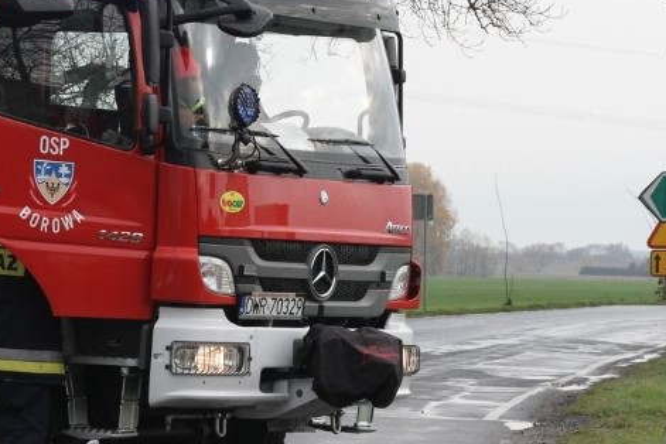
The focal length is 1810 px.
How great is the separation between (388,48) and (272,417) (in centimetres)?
236

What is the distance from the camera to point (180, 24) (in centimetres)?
897

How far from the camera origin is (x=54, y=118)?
904cm

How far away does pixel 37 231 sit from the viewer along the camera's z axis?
29.1 feet

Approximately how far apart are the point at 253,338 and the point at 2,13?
2068 millimetres

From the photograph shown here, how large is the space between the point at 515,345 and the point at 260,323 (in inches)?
896

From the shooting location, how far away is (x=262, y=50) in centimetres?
940

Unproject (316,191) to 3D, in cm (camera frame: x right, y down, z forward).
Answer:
(-9, -16, 930)

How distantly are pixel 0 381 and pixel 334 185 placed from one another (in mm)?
1976

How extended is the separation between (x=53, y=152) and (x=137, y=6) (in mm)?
829

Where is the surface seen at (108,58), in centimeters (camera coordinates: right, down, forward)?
(-111, -81, 903)

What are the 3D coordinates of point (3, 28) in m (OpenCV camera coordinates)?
(-1.65, -0.97, 9.13)

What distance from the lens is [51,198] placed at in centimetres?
891

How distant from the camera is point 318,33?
9.81m

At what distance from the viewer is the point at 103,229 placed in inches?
350

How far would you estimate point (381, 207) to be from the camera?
970cm

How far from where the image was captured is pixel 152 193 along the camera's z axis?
8872 mm

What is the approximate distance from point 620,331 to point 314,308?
99.7 ft
